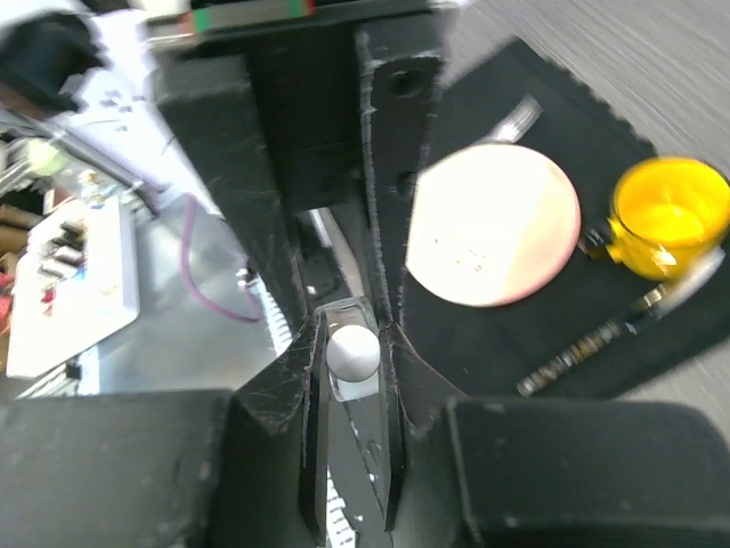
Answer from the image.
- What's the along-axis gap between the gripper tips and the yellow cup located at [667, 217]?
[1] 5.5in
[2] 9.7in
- 2
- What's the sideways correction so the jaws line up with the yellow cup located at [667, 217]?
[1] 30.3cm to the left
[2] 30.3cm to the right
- 2
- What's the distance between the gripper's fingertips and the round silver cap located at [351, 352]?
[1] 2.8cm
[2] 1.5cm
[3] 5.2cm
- 1
